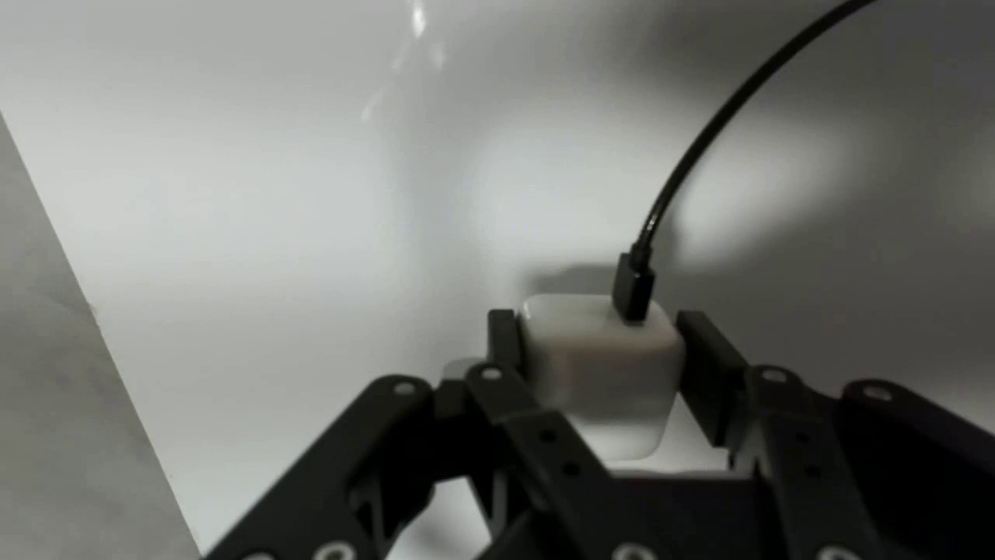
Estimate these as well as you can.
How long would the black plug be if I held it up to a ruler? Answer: Lengthwise, the black plug comes in at around 0.020 metres.
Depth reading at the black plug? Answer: The photo places the black plug at a depth of 0.158 metres.
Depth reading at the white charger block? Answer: The estimated depth of the white charger block from the camera is 0.154 metres.
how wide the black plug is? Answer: The physical width of the black plug comes out to 0.011 metres.
